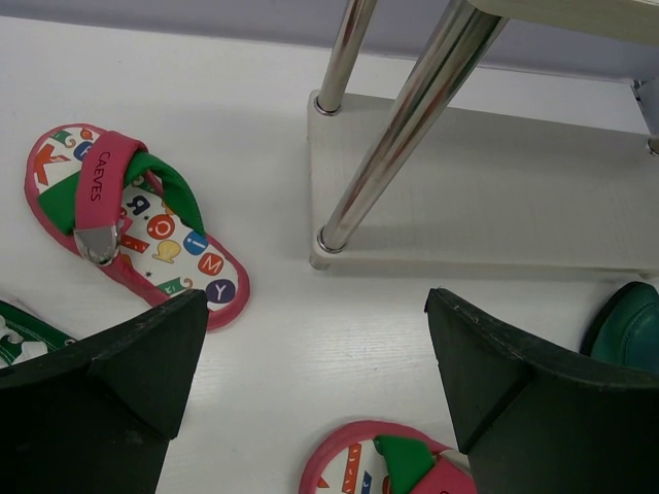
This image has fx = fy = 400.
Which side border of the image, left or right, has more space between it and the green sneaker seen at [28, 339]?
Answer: right
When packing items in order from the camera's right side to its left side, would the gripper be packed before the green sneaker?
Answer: yes
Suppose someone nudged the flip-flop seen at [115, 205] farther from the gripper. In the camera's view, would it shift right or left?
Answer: left
